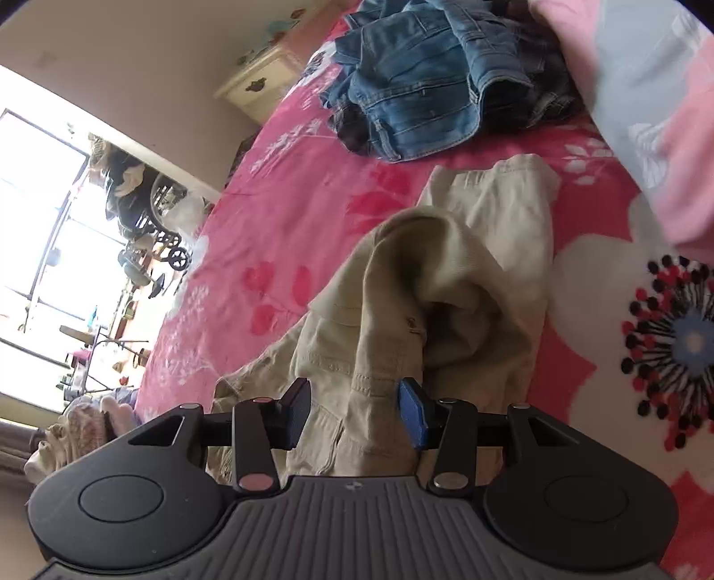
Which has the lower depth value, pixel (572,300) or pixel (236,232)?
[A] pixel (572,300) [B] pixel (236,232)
[A]

